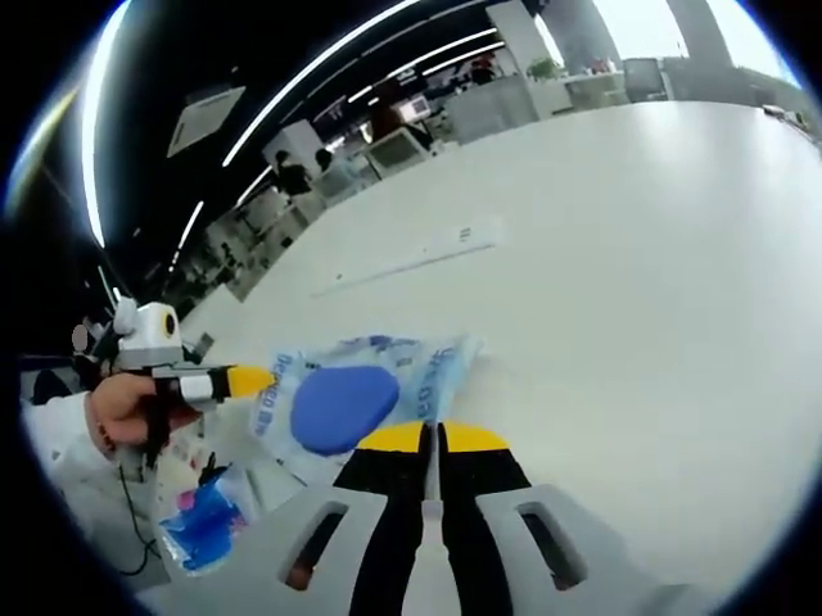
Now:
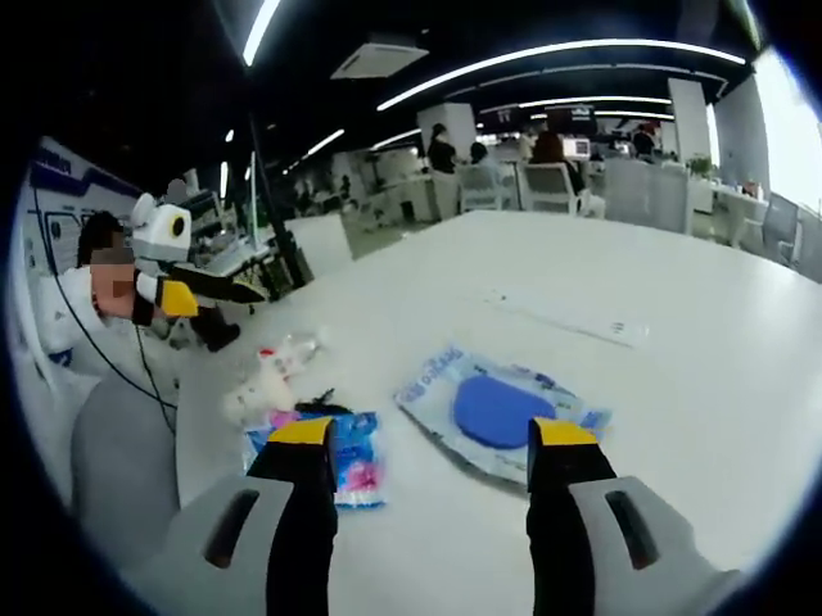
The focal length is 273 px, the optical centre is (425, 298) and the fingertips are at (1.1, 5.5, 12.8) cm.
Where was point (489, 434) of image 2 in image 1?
[327, 439]
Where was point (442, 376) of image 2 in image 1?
[280, 392]
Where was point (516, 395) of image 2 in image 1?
[350, 376]
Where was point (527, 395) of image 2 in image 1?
[361, 371]
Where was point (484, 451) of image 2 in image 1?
[326, 462]
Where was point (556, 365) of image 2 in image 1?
[395, 316]
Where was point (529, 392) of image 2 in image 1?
[363, 365]
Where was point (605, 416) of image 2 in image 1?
[462, 347]
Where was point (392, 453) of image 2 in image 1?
[253, 499]
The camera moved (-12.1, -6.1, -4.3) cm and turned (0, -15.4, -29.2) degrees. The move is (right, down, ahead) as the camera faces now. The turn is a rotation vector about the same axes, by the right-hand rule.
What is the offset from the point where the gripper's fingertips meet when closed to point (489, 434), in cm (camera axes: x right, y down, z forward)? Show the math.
In image 1: (327, 439)
Lens distortion: too large to triangulate
Depth by eye ≈ 21.8 cm
Right of the camera ≈ 5.7 cm
Down from the camera ≈ 12.2 cm
From the fingertips = (right, down, depth) − fingertips = (5.7, 12.2, 21.8) − (1.1, 5.5, 12.8) = (4.6, 6.7, 9.0) cm
Between the fingers? no
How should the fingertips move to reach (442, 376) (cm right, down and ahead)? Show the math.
In image 1: (280, 392)
Lens distortion: too large to triangulate
Depth by eye ≈ 30.1 cm
Right of the camera ≈ 1.9 cm
Down from the camera ≈ 8.9 cm
From the fingertips = (right, down, depth) − fingertips = (1.9, 8.9, 30.1) − (1.1, 5.5, 12.8) = (0.8, 3.4, 17.3) cm
Between the fingers? no
